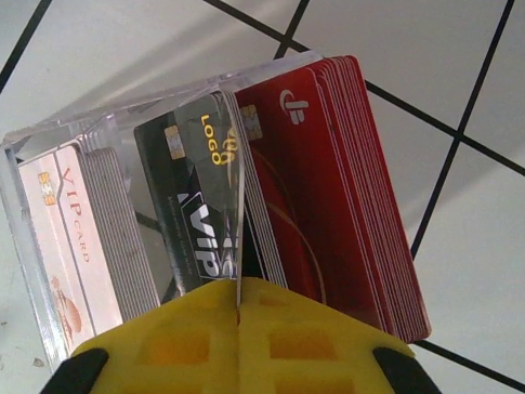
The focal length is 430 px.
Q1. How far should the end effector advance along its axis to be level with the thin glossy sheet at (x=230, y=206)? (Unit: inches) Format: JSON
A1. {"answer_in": 1.2}

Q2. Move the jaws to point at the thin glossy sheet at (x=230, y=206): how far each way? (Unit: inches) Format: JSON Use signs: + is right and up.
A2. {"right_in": -0.1, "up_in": 0.2}

